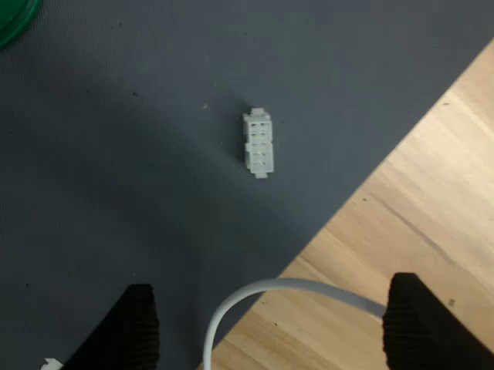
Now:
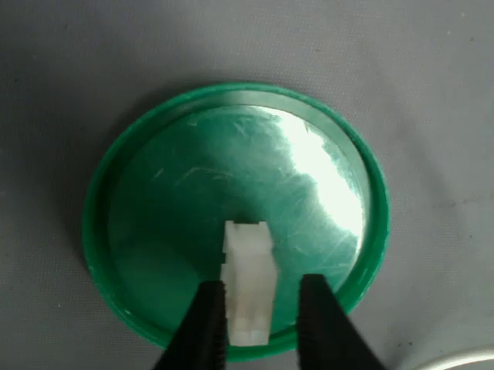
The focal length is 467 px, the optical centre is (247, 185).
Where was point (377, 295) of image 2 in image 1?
[63, 12]
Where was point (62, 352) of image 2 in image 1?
out of view
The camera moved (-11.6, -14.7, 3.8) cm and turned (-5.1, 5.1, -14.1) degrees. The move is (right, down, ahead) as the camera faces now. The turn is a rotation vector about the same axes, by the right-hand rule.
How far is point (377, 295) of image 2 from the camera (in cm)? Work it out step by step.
Same point in image 1: (63, 12)
Lens distortion: small
Corrected for the turn = (63, 12) rotated by (5.1, -5.1, 14.1) degrees = (62, -93)
Disparity in y = -93 − 295 = -388 px
Pixels from centre = -93 − 185 = -278 px
Depth = (focal length × move down − pixels from centre × move ahead) / disparity = (467 × (-14.7) − (-278) × 3.8) / (-388) = (-6864.9 − (-1056.4)) / (-388) = -5808.5 / (-388) = 15.0 cm
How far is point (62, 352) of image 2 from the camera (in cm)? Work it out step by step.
Same point in image 1: out of view, so can't triangulate
Estimated depth ≈ 15.0 cm
